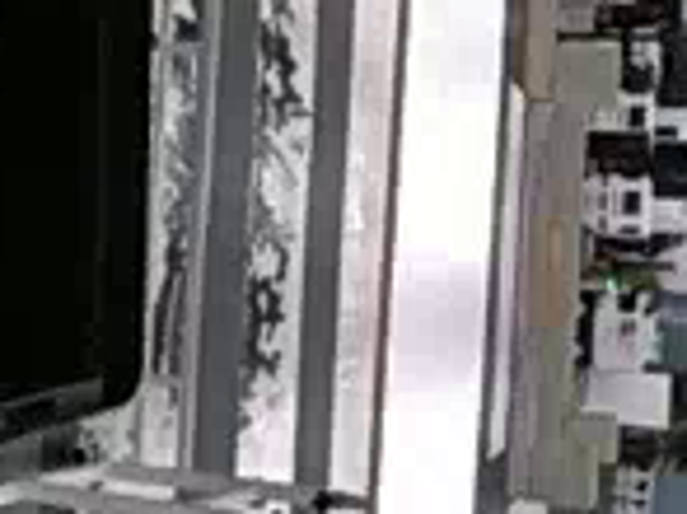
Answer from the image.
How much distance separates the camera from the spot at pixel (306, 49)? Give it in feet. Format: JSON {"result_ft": 9.6}
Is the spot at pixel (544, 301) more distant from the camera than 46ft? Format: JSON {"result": false}
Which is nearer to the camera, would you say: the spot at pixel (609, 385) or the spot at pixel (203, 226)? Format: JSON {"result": "spot at pixel (203, 226)"}
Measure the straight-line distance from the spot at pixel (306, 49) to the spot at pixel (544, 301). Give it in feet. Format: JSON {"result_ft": 15.0}
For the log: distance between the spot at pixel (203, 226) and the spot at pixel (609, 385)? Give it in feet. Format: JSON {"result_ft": 29.1}
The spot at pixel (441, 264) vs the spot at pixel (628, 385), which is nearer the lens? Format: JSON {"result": "spot at pixel (441, 264)"}
